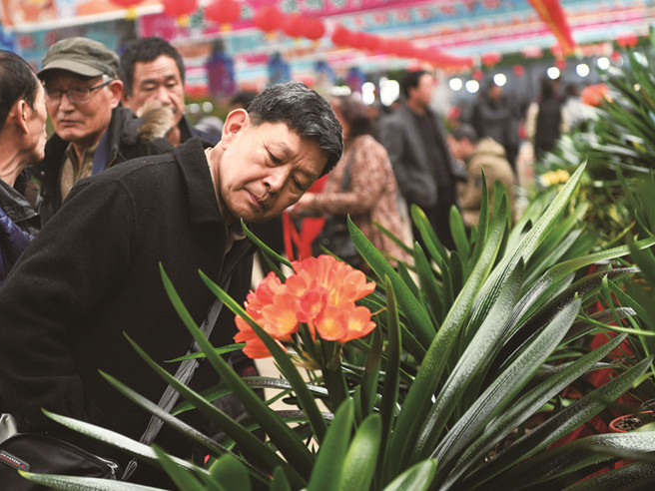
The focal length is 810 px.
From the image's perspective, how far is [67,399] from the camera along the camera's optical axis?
1.33 metres

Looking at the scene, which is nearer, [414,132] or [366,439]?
[366,439]

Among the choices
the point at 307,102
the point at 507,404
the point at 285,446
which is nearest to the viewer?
the point at 285,446

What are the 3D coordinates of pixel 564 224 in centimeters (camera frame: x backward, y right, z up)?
(-148, 43, 4)

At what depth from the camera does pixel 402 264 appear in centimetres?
139

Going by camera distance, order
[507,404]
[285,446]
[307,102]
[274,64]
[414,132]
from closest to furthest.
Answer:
[285,446], [507,404], [307,102], [414,132], [274,64]

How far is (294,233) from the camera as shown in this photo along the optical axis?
205cm

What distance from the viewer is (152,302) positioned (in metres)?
1.40

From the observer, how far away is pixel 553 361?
157cm

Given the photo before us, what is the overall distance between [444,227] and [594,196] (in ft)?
7.96

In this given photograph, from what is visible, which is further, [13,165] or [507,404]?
[13,165]

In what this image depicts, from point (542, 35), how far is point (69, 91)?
82.4ft

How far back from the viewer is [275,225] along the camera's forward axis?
235 centimetres

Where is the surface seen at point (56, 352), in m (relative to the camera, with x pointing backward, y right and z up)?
(-1.35, -0.46, -0.18)

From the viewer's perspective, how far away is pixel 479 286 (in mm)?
1123

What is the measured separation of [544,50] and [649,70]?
1080 inches

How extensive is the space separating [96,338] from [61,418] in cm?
54

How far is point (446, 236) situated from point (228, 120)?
402 centimetres

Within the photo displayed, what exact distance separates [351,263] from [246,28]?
14.0 metres

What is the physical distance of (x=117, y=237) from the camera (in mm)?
1347

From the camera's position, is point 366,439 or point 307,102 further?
point 307,102

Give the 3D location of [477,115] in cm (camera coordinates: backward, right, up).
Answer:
(-1117, 207, 179)

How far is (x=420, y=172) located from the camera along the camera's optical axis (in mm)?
5094
